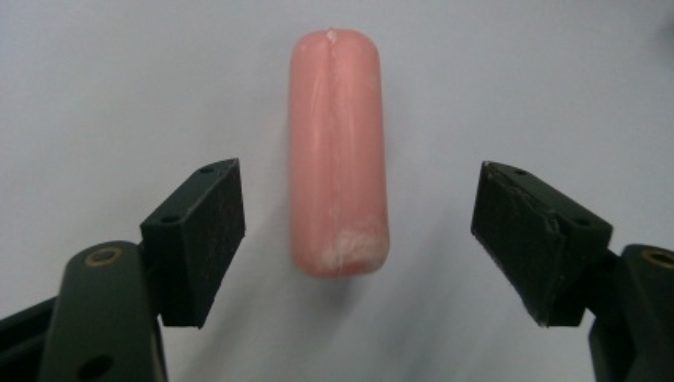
how wide the pink rounded block seen at (x=337, y=175) is? Roughly is fine. -> 29 mm
how long the pink rounded block seen at (x=337, y=175) in real life
Roughly is fine. -> 78 mm
